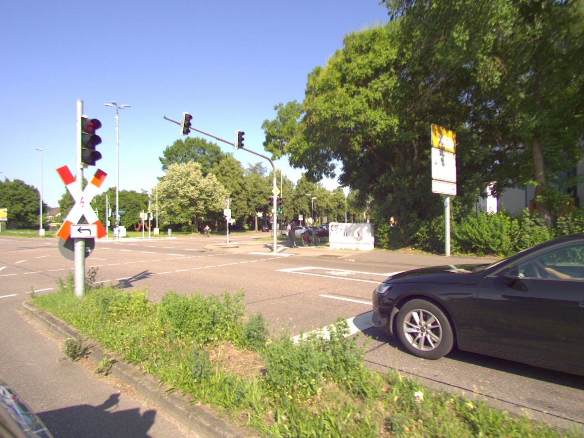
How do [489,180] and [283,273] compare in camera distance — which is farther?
[489,180]

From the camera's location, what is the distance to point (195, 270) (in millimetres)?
12113

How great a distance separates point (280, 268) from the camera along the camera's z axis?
13.1 m

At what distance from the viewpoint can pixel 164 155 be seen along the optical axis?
261 feet

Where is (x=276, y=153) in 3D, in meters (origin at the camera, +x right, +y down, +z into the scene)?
(-1.35, -5.62, 32.22)

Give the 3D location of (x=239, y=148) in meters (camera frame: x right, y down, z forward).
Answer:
(-2.52, -3.32, 17.66)

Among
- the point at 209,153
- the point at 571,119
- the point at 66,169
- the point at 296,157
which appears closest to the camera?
the point at 66,169

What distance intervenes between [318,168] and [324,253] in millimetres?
6490

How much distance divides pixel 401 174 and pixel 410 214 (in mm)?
2181

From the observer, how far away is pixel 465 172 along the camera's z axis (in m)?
18.1

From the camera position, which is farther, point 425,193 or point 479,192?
point 425,193

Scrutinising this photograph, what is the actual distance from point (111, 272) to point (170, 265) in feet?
9.13

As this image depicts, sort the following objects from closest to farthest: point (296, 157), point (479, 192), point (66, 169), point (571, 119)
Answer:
point (66, 169)
point (571, 119)
point (479, 192)
point (296, 157)

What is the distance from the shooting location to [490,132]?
20946mm

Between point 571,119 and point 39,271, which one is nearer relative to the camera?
point 39,271

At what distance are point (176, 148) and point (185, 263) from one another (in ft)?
227

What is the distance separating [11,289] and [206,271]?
202 inches

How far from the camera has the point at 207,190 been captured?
56.8 metres

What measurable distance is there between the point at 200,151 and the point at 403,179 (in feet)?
218

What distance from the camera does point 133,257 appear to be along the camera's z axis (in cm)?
1849

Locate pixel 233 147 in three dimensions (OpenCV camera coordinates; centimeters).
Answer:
(-285, -340, 1782)

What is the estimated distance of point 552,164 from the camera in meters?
15.1

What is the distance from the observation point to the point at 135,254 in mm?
20728
